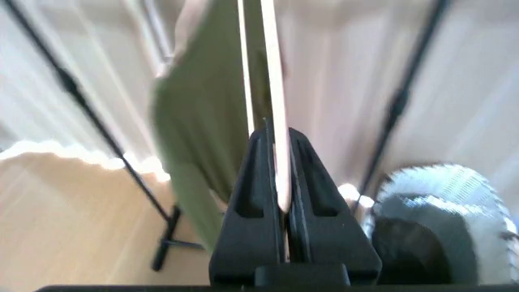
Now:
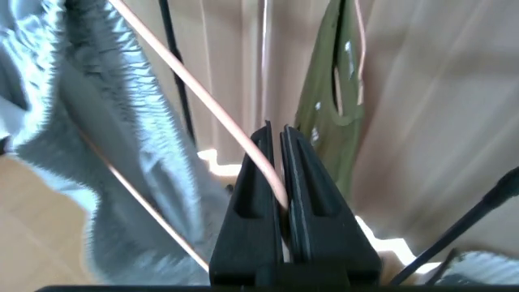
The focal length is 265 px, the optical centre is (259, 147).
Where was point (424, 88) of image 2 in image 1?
[320, 41]
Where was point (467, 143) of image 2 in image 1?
[371, 80]
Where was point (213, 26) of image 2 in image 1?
[102, 33]
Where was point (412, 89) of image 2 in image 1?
[311, 45]
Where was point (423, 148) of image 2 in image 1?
[339, 96]
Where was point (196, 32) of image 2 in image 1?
[87, 44]
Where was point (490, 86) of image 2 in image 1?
[370, 25]
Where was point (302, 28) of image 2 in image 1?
[191, 13]
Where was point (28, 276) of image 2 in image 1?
out of view
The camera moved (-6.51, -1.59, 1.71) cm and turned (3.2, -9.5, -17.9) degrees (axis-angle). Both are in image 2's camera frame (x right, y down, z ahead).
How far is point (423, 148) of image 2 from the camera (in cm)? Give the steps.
Same point in image 1: (339, 96)
Lens distortion: small
Without the rotation = (339, 96) rotated by (-3.2, 9.5, 17.9) degrees = (399, 144)
Disparity in x = 399 − 423 = -24 px
Pixels from centre = 399 − 259 = 140 px
Depth = (focal length × move right − pixels from centre × move ahead) ÷ disparity = (265 × (-6.51) − 140 × 1.71) ÷ (-24) = (-1725.15 − 239.4) ÷ (-24) = -1964.55 ÷ (-24) = 81.9 cm
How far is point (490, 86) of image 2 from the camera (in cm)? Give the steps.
Same point in image 1: (370, 25)
Lens distortion: small
Without the rotation = (370, 25) rotated by (-3.2, 9.5, 17.9) degrees = (456, 81)
Disparity in x = 456 − 490 = -34 px
Pixels from centre = 456 − 259 = 197 px
Depth = (focal length × move right − pixels from centre × move ahead) ÷ disparity = (265 × (-6.51) − 197 × 1.71) ÷ (-34) = (-1725.15 − 336.87) ÷ (-34) = -2062.02 ÷ (-34) = 60.6 cm
